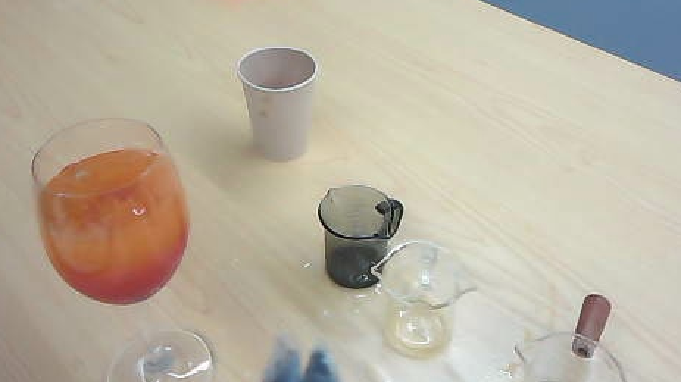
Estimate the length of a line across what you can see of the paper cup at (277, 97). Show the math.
Actual size: about 10.9 cm
Edge pixels: (277, 47), (277, 159)
Size in the image = 159 - 47 = 112 px
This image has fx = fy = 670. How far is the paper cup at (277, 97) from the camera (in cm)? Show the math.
Depth = focal length * actual size / size in the image = 670 * 10.9 / 112 = 65.2 cm
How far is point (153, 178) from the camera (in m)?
0.367
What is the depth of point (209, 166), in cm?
64.9
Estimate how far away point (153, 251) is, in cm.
36.3
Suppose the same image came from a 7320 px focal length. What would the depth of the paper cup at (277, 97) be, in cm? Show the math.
Depth = focal length * actual size / size in the image = 7320 * 10.9 / 112 = 712.4 cm
